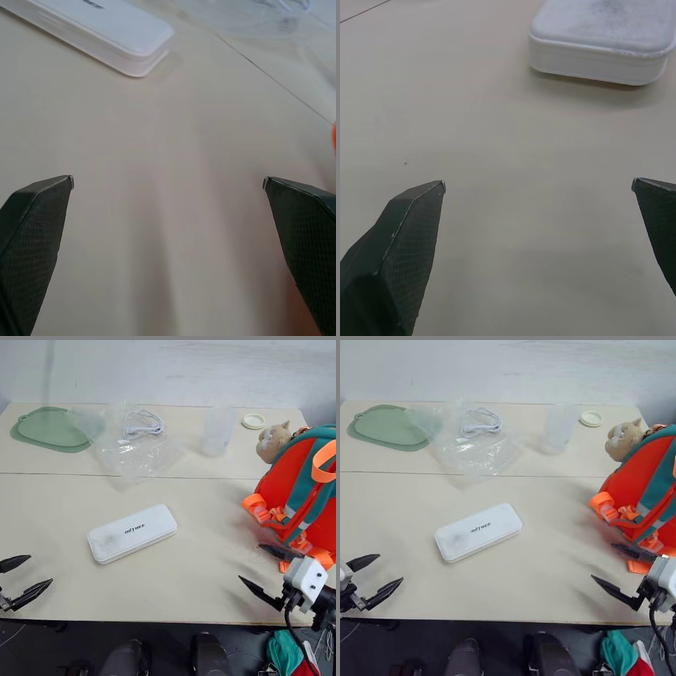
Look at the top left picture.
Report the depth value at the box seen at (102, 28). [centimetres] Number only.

21.7

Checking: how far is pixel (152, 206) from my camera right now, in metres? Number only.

0.166

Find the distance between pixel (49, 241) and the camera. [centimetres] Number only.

7.6

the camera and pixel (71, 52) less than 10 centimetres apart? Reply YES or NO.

NO.

